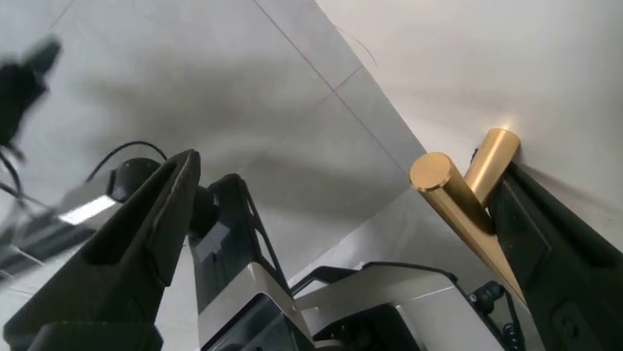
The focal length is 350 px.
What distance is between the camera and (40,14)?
52.0 centimetres

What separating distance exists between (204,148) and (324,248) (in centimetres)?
48.7

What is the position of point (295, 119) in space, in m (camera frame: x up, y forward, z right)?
(0.112, 0.696, -0.033)

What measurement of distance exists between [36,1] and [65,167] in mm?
286

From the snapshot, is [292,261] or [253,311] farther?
[292,261]

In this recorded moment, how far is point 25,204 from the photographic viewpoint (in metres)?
0.68

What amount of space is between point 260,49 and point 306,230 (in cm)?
51.5

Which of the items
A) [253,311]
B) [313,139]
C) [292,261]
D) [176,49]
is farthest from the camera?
[292,261]

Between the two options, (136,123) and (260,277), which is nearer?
(260,277)

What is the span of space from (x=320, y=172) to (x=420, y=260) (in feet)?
1.03

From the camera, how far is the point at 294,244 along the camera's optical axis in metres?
0.97

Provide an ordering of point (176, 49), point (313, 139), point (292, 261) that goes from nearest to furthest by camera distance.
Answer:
point (176, 49), point (313, 139), point (292, 261)

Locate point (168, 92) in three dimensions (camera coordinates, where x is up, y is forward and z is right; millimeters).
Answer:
(144, 603, -248)

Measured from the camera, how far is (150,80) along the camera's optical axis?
22.92 inches

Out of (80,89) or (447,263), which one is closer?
(80,89)

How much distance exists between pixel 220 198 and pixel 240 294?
182 millimetres

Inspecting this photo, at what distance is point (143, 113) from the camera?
2.046ft

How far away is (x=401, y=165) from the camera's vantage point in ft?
2.82

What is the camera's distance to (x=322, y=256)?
104.1 centimetres

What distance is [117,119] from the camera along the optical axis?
62.1 cm

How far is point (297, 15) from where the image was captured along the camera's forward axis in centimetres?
55.9

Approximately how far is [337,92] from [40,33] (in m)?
0.49

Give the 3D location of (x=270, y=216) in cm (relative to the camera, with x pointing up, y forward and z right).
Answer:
(-10.2, 87.8, -10.2)
